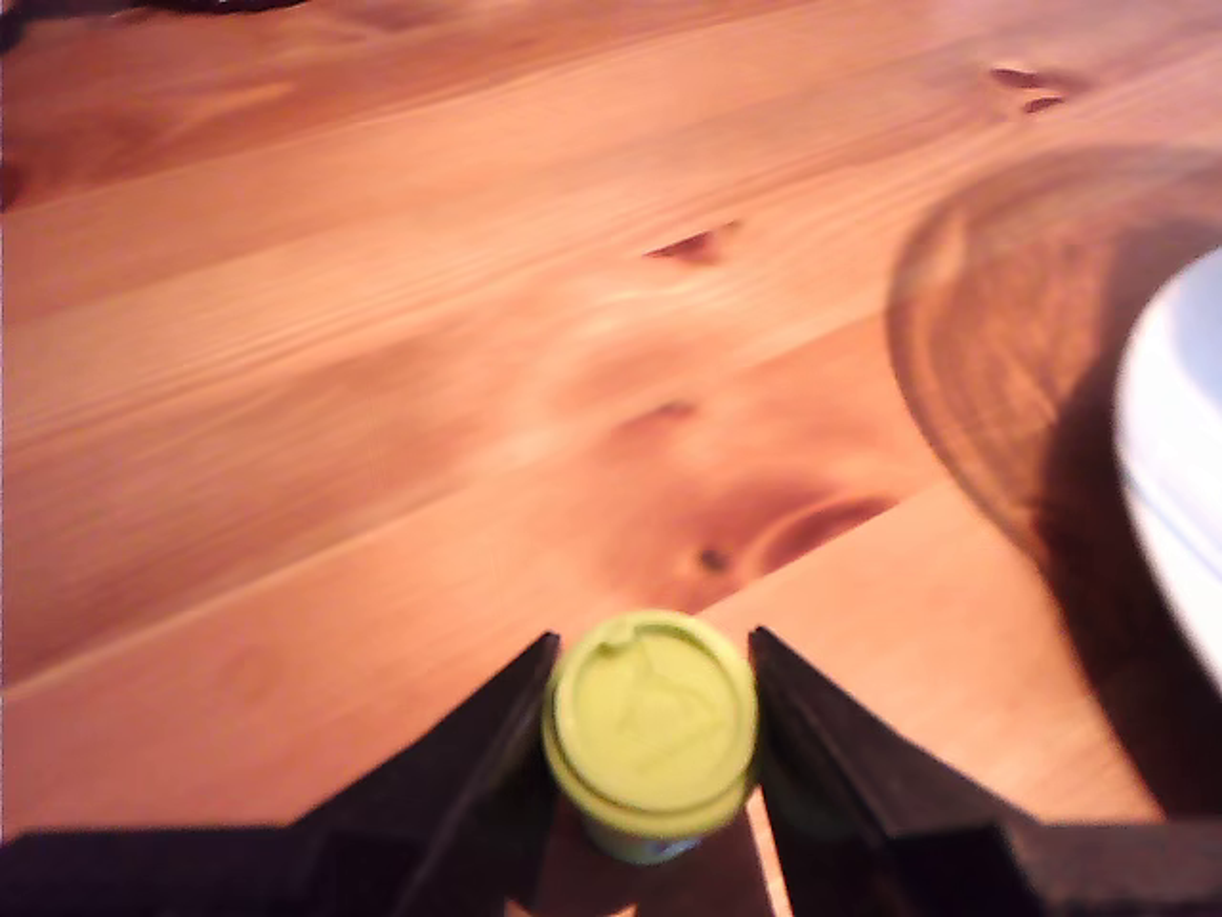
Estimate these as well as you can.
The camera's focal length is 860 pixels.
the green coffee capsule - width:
2.9 cm
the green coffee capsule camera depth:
10.8 cm
